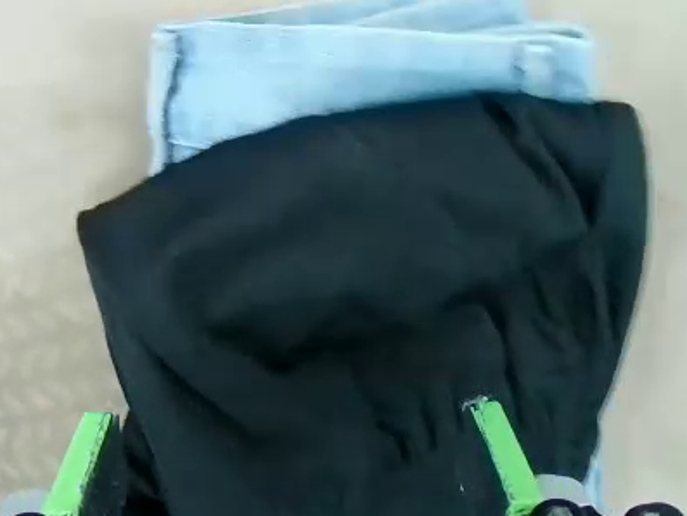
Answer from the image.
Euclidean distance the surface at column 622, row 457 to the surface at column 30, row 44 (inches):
14.2
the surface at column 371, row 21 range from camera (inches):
9.0
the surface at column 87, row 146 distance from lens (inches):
9.7
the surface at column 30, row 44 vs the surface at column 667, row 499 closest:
surface at column 30, row 44
